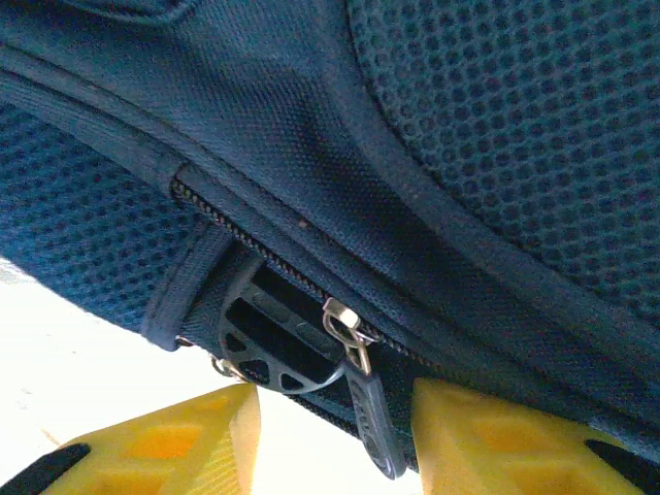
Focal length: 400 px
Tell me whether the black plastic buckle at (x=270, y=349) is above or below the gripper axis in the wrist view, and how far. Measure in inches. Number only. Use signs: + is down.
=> -0.8
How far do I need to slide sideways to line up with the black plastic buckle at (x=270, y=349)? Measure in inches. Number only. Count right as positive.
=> -0.5
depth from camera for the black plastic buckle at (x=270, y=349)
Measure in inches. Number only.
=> 3.2
